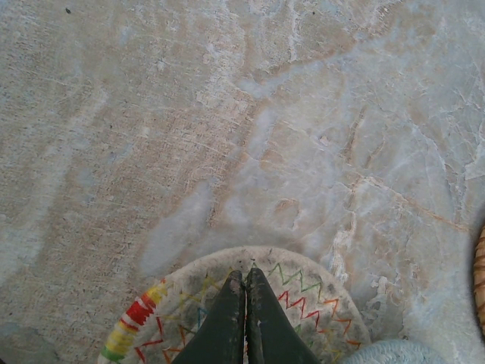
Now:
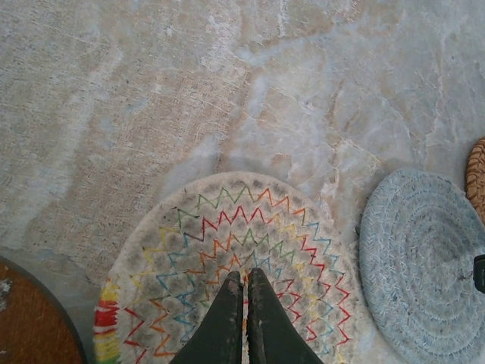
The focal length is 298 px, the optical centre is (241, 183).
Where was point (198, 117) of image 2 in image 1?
[190, 162]
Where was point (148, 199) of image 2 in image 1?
[129, 260]
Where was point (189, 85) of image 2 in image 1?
[182, 125]
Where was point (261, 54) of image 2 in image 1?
[268, 83]
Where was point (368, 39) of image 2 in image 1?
[397, 56]
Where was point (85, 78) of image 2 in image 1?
[63, 125]
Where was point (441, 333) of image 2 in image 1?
out of view
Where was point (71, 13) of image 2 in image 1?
[52, 53]
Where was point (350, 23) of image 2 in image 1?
[376, 38]
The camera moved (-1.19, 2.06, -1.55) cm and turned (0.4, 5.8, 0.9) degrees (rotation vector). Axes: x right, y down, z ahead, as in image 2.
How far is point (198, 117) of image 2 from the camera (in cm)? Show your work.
In image 1: (190, 162)
Lens distortion: small
Corrected for the turn = (190, 162) rotated by (-0.4, -5.8, -0.9) degrees = (158, 165)
Parallax in y = 165 - 117 = 48 px
Pixels from centre = 165 - 183 = -18 px
Depth = (focal length * move down - pixels from centre * move ahead) / parallax = (298 * 2.06 - (-18) * (-1.55)) / 48 = (613.88 - 27.9) / 48 = 585.98 / 48 = 12.2 cm
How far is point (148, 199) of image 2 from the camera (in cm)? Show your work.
In image 1: (129, 260)
Lens distortion: small
Corrected for the turn = (129, 260) rotated by (-0.4, -5.8, -0.9) degrees = (94, 268)
Parallax in y = 268 - 199 = 69 px
Pixels from centre = 268 - 183 = 85 px
Depth = (focal length * move down - pixels from centre * move ahead) / parallax = (298 * 2.06 - 85 * (-1.55)) / 69 = (613.88 - (-131.75)) / 69 = 745.63 / 69 = 10.8 cm
